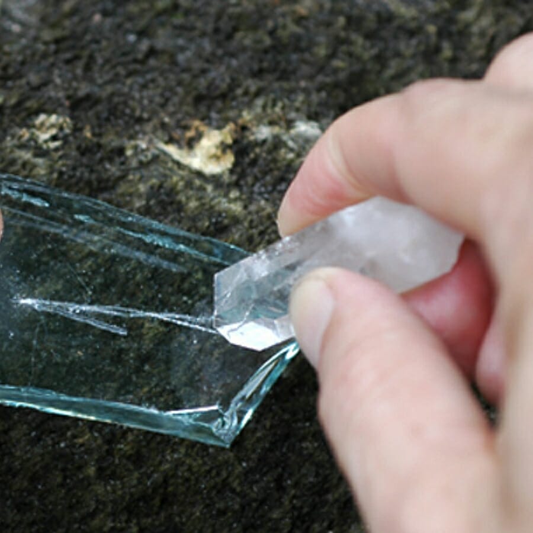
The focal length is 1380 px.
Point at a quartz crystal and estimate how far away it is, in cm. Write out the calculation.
Location: (330, 243)
Opposite edges: (214, 309), (442, 224)
Size in pixels = √((442 - 214)² + (309 - 224)²) = 243 px
True size ≈ 3.7 cm
Distance = focal length · true size / size in pixels = 1380 · 3.7 / 243 = 21.0 cm
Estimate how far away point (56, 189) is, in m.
0.247
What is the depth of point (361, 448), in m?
0.180
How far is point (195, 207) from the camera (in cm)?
25.6
